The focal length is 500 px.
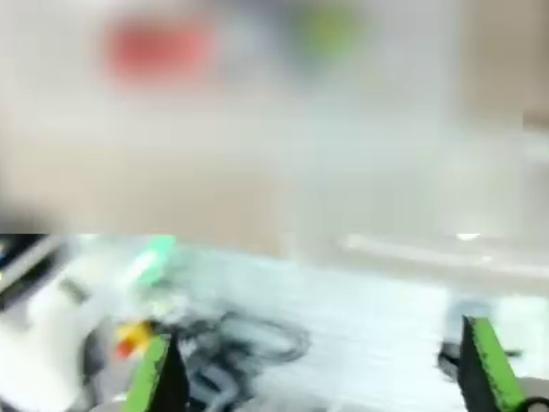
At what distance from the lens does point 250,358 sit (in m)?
0.990

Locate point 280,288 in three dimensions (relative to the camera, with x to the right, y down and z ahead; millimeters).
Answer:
(9, 143, 868)

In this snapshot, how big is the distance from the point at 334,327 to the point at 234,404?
0.369 metres

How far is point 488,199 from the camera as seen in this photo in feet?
1.612

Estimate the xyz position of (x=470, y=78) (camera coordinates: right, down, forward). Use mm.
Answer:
(182, -121, 441)

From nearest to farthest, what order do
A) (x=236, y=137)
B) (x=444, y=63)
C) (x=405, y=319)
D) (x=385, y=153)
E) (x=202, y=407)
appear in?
(x=444, y=63) → (x=385, y=153) → (x=236, y=137) → (x=405, y=319) → (x=202, y=407)

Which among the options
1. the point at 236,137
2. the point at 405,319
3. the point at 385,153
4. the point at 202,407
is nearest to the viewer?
the point at 385,153

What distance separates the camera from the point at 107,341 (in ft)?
2.755

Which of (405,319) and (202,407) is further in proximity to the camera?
(202,407)

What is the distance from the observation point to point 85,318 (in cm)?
79.5

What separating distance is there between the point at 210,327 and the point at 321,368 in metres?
0.233

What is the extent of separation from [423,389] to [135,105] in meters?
0.685

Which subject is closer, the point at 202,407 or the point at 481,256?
the point at 481,256

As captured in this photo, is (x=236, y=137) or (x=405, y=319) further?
(x=405, y=319)

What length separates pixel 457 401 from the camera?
0.836 meters

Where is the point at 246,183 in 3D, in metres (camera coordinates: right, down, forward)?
(-0.033, -0.028, 0.607)

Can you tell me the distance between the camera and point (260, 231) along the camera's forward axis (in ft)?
2.082

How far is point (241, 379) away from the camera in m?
1.035

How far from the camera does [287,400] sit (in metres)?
1.022

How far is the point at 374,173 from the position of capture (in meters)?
0.531

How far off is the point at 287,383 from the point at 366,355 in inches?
8.10

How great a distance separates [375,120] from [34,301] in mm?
640

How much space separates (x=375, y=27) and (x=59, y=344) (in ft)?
2.103
